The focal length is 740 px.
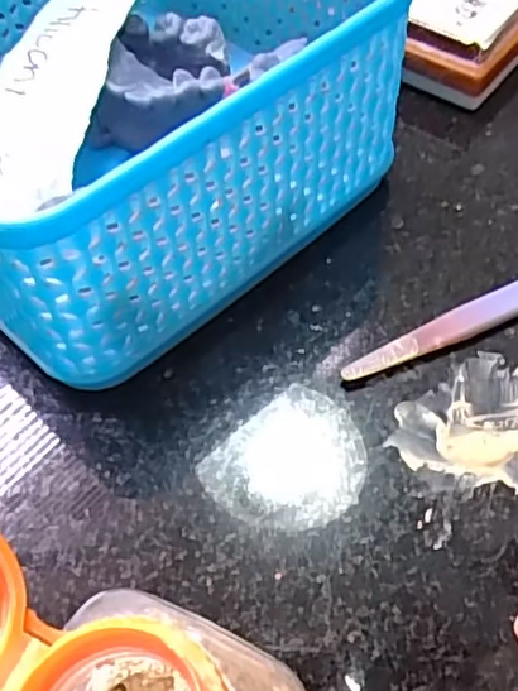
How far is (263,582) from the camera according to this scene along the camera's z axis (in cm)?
16.6

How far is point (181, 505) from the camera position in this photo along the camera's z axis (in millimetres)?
178

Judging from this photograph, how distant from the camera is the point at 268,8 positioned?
245 millimetres

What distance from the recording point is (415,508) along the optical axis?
0.574 feet

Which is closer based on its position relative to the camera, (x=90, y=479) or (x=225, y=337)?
(x=90, y=479)

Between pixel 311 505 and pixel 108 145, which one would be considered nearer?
pixel 311 505

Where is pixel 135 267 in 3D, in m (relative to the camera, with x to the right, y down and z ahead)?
(-0.028, -0.017, 0.173)

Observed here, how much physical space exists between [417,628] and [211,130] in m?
0.117

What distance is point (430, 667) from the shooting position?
15.4 cm

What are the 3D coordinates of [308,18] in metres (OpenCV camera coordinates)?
(0.015, -0.098, 0.233)

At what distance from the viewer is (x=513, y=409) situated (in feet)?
0.620

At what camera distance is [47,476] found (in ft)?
0.605

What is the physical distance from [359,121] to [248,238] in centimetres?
4.4

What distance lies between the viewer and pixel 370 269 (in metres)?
0.219

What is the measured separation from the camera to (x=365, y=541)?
0.561 feet

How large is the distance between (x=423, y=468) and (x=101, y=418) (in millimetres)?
84

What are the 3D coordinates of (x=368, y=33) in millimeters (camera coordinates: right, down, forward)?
(26, -73, 181)

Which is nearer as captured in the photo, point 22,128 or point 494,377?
point 494,377

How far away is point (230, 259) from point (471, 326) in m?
0.067

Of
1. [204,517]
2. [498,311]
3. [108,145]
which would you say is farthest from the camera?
[108,145]

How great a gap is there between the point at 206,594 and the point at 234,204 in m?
0.094

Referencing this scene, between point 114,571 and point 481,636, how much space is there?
84mm

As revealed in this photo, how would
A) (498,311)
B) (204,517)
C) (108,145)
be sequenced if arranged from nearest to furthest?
(204,517) < (498,311) < (108,145)
